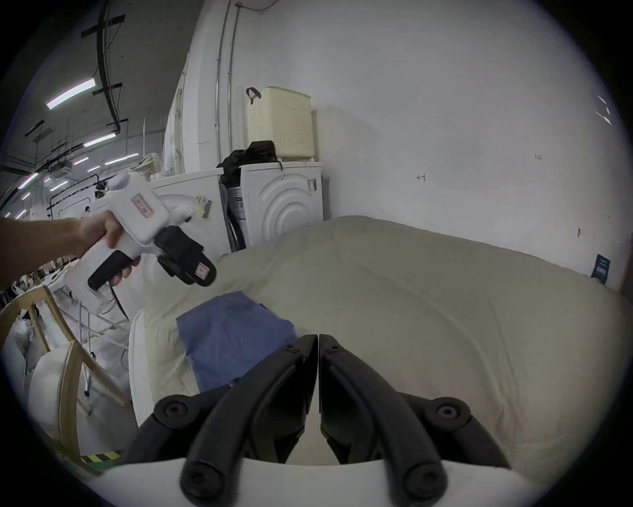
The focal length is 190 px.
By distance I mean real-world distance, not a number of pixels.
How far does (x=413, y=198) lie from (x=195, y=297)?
41.12 inches

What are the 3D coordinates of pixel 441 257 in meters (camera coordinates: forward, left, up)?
(0.526, -0.410, -0.013)

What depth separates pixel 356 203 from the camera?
114.9 cm

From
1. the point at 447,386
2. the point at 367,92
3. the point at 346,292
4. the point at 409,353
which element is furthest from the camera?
the point at 367,92

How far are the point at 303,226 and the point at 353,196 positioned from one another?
37.9 cm

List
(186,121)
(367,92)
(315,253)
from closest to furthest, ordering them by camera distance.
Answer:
(315,253), (367,92), (186,121)

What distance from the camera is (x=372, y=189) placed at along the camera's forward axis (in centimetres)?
104.6

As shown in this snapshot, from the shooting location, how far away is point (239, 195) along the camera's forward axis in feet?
2.530

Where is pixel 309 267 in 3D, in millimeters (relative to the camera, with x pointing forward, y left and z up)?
(527, 21, -37)

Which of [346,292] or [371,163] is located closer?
[346,292]

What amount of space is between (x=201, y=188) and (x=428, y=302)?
822mm

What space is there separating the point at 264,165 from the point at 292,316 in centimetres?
72.9

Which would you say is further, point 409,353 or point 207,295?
point 207,295

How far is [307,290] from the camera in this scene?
16.55 inches

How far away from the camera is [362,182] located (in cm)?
106.9

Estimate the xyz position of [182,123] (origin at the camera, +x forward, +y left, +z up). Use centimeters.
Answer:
(145.9, 157.4, 152.9)

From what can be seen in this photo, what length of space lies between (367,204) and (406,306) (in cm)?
87.5

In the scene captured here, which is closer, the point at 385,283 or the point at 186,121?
the point at 385,283

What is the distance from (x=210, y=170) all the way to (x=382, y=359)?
816 mm

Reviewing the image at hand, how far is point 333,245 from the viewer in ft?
2.224

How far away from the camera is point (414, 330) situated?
27.6 cm

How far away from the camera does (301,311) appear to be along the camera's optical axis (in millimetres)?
355

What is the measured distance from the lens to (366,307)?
0.348 metres
